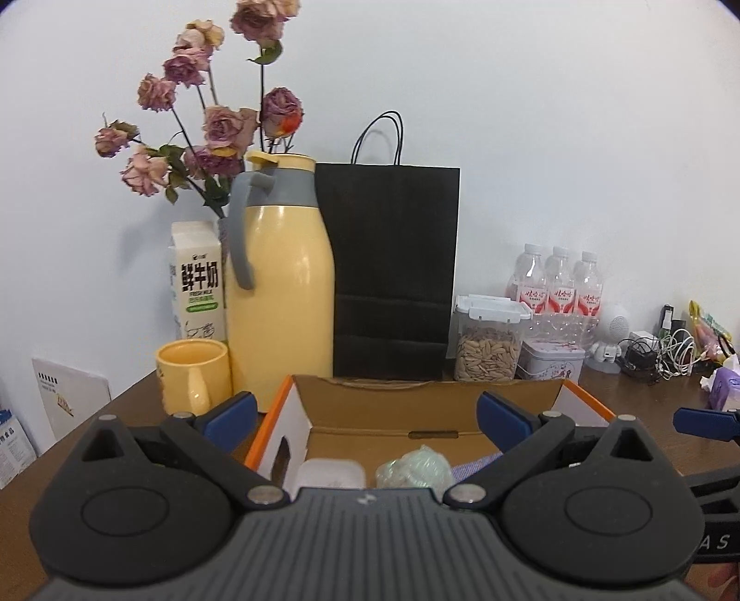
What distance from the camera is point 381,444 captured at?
35.8 cm

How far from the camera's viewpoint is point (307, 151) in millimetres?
576

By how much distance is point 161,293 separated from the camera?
65.6 cm

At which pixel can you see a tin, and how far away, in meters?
(551,362), 0.498 meters

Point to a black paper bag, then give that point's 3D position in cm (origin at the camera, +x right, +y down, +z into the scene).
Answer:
(394, 268), at (3.9, -5.9, 50.8)

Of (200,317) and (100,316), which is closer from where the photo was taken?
(200,317)

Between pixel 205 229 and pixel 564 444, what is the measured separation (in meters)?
0.529

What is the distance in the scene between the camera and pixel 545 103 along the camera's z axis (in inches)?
20.66

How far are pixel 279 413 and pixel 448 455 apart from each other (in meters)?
0.184

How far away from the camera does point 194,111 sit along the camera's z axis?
564mm

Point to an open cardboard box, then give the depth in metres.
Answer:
(416,396), 0.366 metres

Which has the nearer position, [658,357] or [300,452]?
[300,452]

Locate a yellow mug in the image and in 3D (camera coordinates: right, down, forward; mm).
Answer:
(192, 374), at (-190, 71, 336)

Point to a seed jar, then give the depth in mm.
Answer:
[488, 342], 498 mm

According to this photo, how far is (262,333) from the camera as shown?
1.255ft

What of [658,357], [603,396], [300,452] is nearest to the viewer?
[300,452]

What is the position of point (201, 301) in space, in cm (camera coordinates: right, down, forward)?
(-24.7, -1.2, 47.1)

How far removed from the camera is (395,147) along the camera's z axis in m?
0.568

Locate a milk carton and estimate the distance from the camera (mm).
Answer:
(197,282), 463 mm

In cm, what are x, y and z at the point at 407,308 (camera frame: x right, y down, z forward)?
(5.9, -0.1, 51.5)

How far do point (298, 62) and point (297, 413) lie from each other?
62.0 cm

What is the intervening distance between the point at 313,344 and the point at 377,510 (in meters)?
0.364

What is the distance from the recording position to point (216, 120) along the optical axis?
1.204 feet
